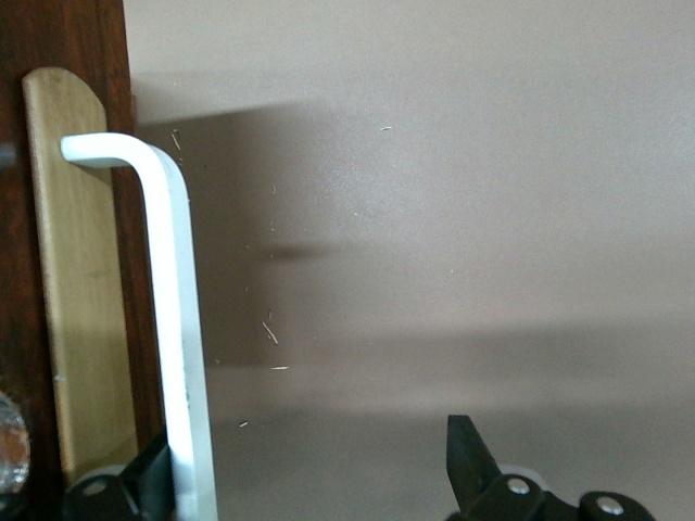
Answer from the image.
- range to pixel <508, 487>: 10.2 cm
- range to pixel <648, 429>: 24.6 cm
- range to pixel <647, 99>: 23.6 cm
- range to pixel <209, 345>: 28.4 cm
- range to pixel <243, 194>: 27.4 cm
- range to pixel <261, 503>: 28.5 cm
